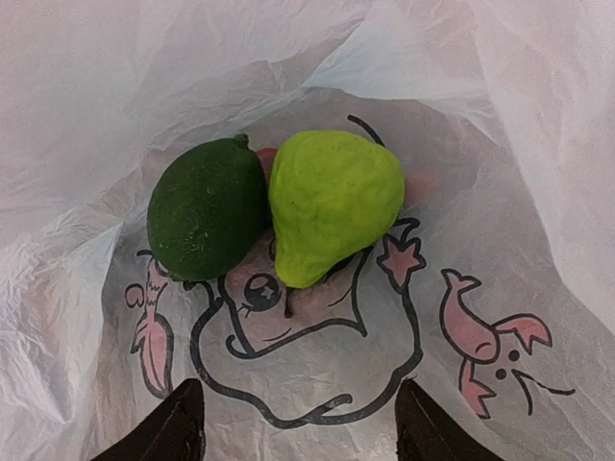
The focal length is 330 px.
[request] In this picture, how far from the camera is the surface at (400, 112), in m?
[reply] It's about 0.208 m away.
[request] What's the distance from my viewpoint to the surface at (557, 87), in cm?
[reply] Around 18.6 cm.
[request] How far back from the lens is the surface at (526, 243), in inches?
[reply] I'd estimate 6.8 in.
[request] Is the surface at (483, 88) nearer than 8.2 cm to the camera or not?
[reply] No
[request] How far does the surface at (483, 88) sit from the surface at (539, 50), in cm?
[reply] My estimate is 8.2 cm.
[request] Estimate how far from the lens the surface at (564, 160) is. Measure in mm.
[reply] 175 mm or so.
